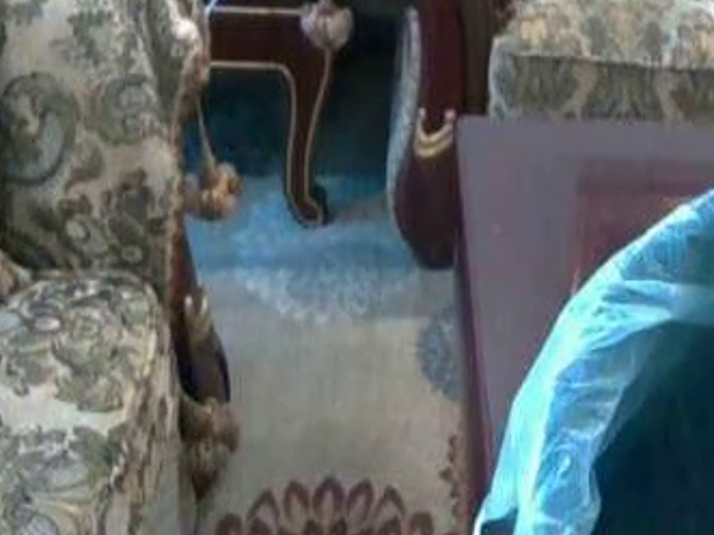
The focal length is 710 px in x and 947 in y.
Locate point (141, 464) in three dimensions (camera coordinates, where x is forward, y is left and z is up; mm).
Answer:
(781, 219, -155)

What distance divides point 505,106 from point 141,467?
0.864 metres

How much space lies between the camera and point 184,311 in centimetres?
106.1

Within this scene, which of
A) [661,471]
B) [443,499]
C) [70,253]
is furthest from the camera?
[443,499]

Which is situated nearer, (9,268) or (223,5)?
(9,268)

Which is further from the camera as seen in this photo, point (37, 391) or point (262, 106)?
point (262, 106)

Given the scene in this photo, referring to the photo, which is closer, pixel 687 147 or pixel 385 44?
pixel 687 147

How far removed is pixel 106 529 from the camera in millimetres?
708

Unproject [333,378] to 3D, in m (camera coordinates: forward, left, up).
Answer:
(1.377, 0.039, -0.160)

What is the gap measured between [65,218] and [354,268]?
0.722m

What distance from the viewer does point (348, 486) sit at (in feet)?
4.027

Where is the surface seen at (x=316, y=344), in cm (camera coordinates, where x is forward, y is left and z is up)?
(142.8, 7.3, -11.4)

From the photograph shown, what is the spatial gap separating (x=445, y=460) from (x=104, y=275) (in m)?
0.620

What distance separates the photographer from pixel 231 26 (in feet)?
4.787

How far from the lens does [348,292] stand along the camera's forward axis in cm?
151.1

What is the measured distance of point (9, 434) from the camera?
73.5cm

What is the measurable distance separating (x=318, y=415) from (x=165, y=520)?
0.385 metres

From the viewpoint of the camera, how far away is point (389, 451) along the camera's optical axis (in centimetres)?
126.7

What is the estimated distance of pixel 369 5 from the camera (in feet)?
4.489

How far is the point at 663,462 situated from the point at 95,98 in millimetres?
807

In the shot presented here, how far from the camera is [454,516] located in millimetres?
1122

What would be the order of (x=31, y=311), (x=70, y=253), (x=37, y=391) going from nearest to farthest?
(x=37, y=391) → (x=31, y=311) → (x=70, y=253)

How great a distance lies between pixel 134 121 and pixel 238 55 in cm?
61.4
